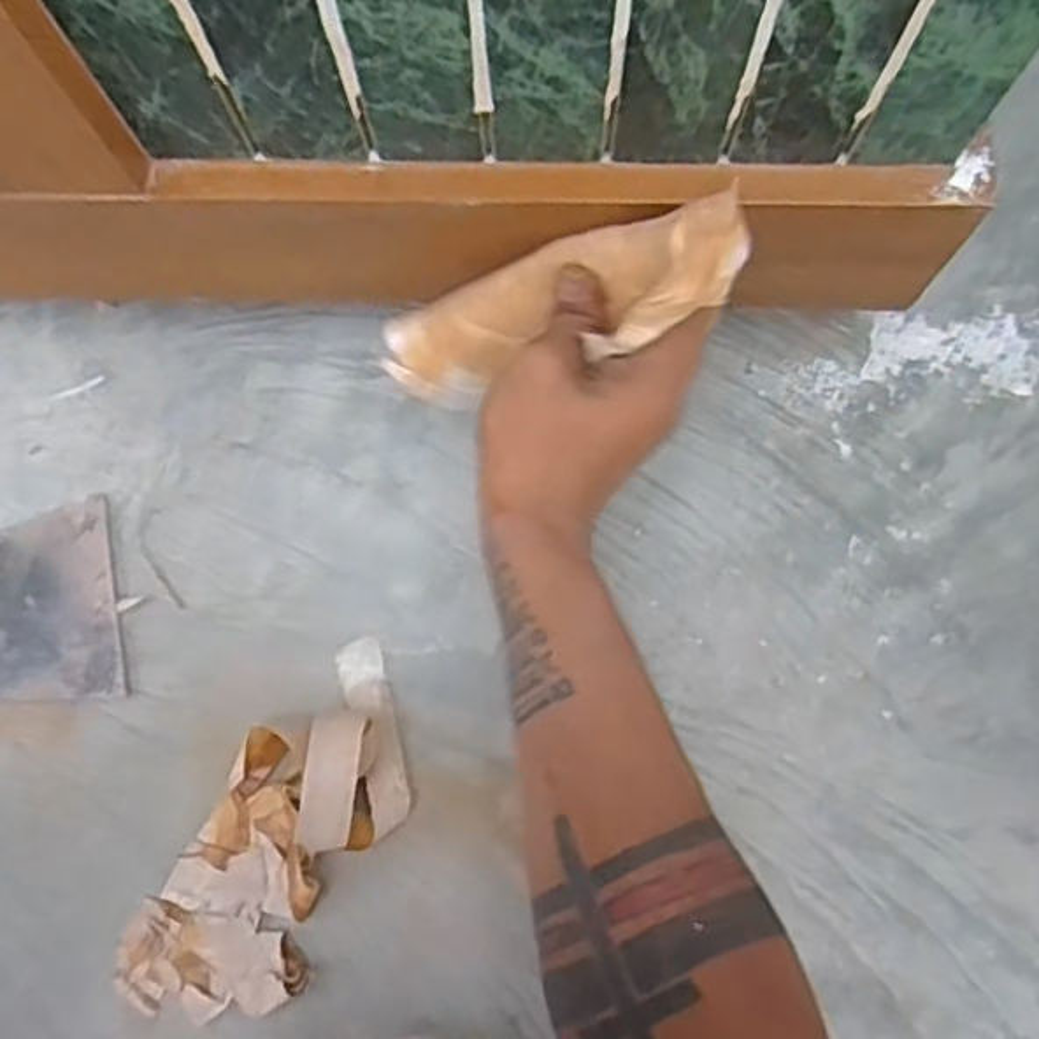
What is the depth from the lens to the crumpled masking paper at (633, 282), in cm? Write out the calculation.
Opposite edges: (384, 360), (751, 248)
Actual size across the line of sight ≈ 16.8 cm
Size in the image = √((751 − 384)² + (360 − 248)²) = 384 px
Focal length ≈ 990 px
Depth = focal length × actual size ÷ size in the image = 990 × 16.8 ÷ 384 = 43.3 cm
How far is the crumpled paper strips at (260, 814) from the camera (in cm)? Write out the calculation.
Opposite edges: (378, 641), (149, 1015)
Actual size across the line of sight ≈ 21.9 cm
Size in the image = √((378 − 149)² + (1015 − 641)²) = 439 px
Depth = focal length × actual size ÷ size in the image = 990 × 21.9 ÷ 439 = 49.4 cm
